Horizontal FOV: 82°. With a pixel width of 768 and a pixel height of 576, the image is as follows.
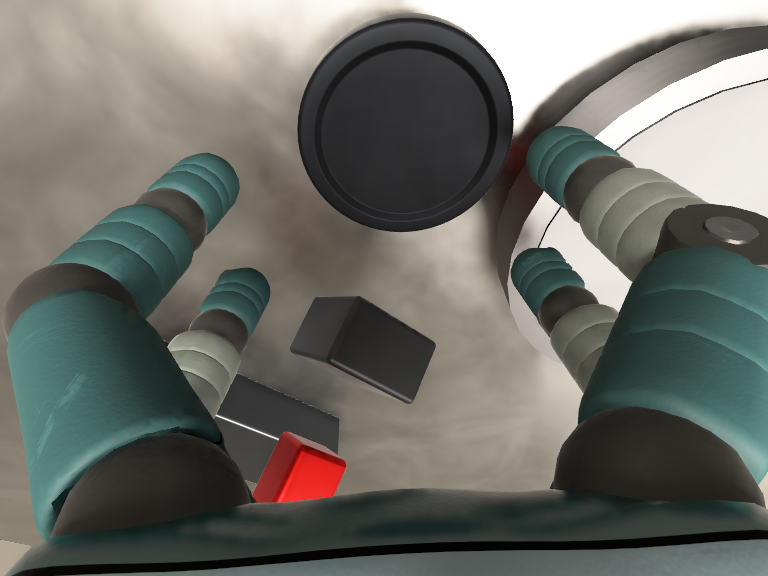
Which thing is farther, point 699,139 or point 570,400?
point 570,400

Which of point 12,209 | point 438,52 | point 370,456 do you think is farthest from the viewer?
point 370,456

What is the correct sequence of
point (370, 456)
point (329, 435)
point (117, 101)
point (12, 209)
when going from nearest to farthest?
point (117, 101) → point (12, 209) → point (329, 435) → point (370, 456)

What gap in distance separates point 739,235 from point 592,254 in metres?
0.119

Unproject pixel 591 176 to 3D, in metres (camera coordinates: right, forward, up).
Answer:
(0.043, 0.092, 0.023)

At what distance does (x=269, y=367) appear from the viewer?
0.747ft

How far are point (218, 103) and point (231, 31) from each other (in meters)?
0.022

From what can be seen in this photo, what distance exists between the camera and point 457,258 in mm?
185

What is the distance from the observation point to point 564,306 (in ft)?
0.377

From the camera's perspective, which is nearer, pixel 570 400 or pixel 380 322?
pixel 380 322

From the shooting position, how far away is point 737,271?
0.199 feet

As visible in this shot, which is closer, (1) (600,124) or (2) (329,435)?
(1) (600,124)

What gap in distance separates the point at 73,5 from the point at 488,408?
0.250m

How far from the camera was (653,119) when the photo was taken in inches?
4.86

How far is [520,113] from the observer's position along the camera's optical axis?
14.6 centimetres

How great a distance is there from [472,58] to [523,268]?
0.060 meters

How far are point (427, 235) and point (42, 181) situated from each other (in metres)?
0.142

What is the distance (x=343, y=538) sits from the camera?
1.35 inches

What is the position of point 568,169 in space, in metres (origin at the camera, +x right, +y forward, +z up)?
(0.041, 0.098, 0.026)

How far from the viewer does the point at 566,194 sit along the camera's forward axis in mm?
98

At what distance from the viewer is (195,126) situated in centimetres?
14.6

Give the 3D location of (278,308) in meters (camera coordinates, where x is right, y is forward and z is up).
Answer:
(-0.048, 0.201, -0.009)

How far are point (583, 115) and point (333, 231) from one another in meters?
0.096
